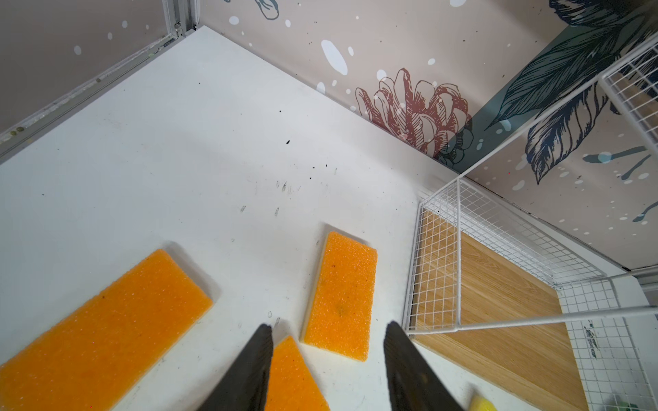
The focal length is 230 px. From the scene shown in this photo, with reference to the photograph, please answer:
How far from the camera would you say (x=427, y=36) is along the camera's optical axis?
37.0cm

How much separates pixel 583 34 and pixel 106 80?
2.264 ft

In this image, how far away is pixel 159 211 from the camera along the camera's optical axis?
24.2cm

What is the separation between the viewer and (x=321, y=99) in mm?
429

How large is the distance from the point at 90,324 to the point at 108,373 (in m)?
0.036

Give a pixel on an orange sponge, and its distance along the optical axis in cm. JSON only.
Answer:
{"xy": [295, 376], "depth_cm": 20.6}

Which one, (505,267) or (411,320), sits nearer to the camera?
(411,320)

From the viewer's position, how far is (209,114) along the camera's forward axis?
32.1 cm

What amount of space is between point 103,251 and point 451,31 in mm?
512

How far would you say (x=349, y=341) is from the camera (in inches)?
9.26

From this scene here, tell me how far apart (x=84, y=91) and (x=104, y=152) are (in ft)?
0.503

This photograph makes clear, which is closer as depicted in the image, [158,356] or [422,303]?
[158,356]

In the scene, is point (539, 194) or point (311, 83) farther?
point (539, 194)

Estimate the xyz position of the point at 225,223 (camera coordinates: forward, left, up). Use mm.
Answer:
(262, 115, -24)

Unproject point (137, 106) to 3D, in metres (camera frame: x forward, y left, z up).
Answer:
(0.286, 0.236, 0.109)

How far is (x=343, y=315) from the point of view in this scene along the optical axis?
244 millimetres

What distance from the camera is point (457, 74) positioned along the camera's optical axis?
39.9 cm

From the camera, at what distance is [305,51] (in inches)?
16.79
